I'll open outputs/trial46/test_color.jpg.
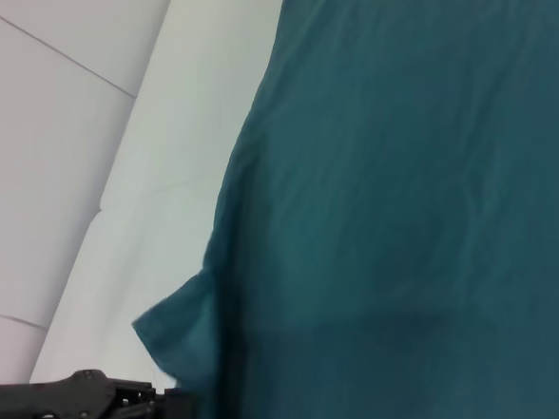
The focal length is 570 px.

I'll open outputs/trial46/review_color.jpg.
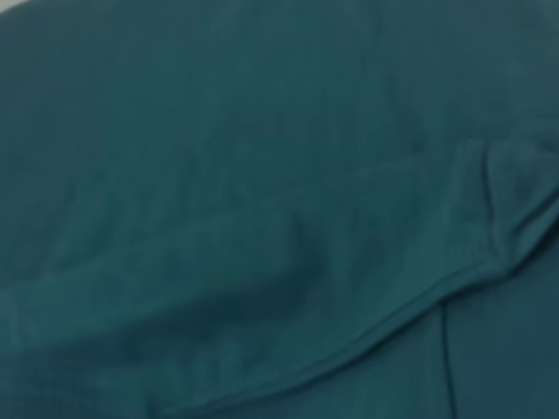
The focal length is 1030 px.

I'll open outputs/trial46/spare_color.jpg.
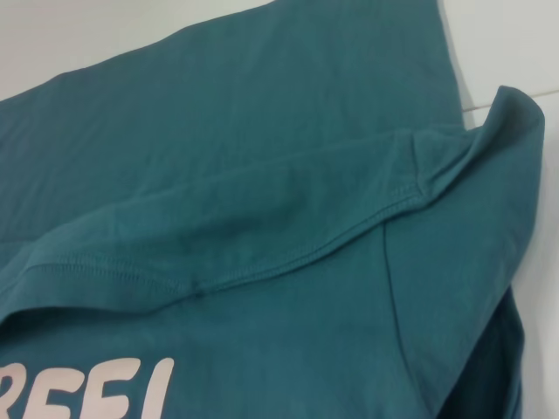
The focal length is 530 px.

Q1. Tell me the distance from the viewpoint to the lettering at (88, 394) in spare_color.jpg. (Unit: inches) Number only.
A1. 11.5

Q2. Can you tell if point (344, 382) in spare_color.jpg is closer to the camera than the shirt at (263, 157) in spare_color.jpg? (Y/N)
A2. Y.

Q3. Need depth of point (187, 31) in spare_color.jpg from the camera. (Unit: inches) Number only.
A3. 19.7

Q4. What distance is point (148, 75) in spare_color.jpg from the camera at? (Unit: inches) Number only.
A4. 19.0

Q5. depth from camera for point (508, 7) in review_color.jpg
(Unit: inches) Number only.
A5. 15.6

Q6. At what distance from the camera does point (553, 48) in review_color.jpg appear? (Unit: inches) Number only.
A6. 14.7

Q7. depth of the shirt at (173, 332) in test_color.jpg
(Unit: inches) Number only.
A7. 19.4

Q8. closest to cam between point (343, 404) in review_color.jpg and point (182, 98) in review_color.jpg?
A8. point (343, 404) in review_color.jpg

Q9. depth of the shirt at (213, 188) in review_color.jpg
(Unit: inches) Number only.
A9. 16.6

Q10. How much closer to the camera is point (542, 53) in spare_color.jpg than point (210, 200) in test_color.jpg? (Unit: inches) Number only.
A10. 11.0

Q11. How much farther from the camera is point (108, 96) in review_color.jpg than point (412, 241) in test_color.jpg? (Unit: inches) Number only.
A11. 4.9

